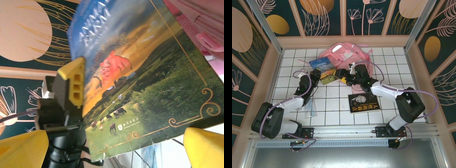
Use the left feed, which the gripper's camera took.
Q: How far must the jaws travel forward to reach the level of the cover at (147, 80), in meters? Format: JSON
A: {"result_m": 0.036}
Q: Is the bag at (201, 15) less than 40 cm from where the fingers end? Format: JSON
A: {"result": true}
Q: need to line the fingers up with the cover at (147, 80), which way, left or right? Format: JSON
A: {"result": "right"}
